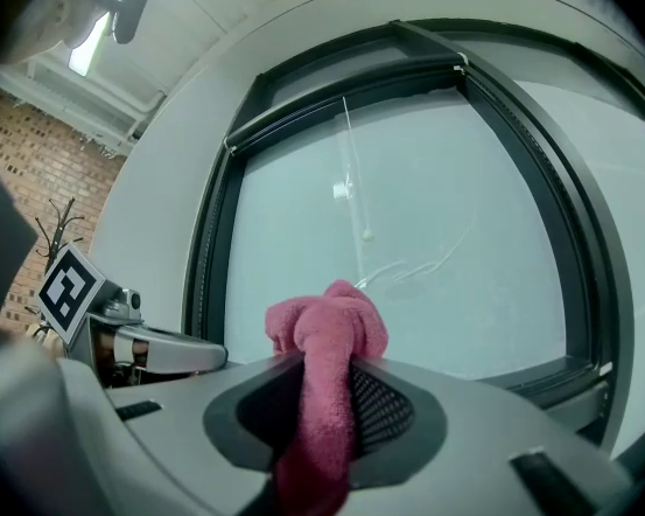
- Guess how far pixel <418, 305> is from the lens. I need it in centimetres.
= 27
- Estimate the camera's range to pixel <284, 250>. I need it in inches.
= 17
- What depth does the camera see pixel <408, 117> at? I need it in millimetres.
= 379
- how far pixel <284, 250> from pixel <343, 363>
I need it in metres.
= 0.36
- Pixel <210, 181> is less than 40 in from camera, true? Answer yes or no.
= Yes.
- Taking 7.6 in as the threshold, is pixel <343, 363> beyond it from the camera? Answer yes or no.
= No.
